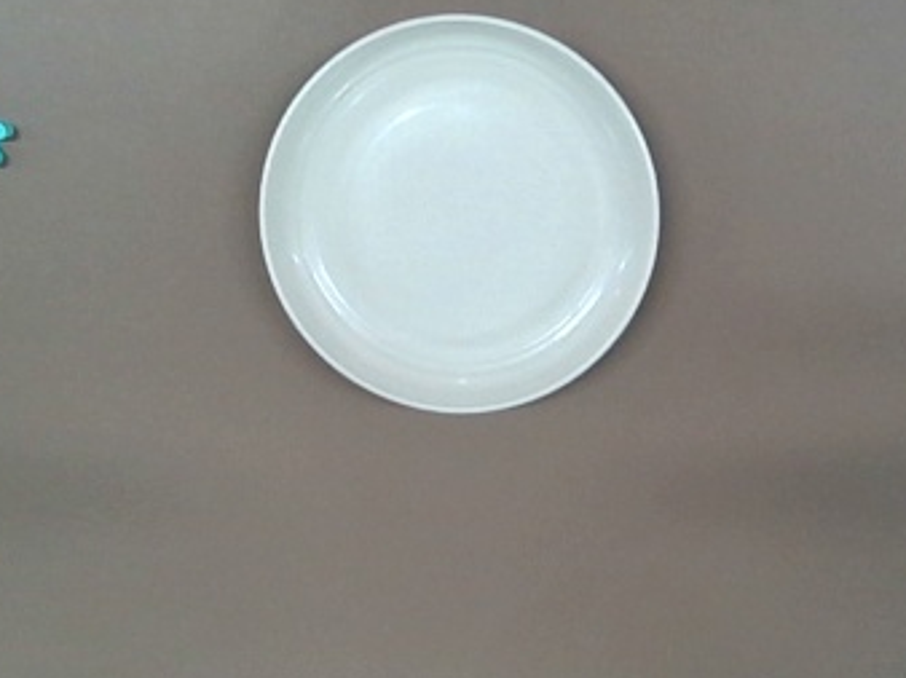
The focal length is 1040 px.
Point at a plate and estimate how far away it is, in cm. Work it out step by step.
Pixel: (459, 196)
Endpoints: (261, 214), (658, 214)
Size in the image = 658 - 261 = 397 px
Actual size ~ 19.7 cm
Distance from the camera = focal length * actual size / size in the image = 1040 * 19.7 / 397 = 51.6 cm
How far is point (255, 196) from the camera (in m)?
0.537
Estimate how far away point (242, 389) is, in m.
0.564
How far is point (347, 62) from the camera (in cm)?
49.7
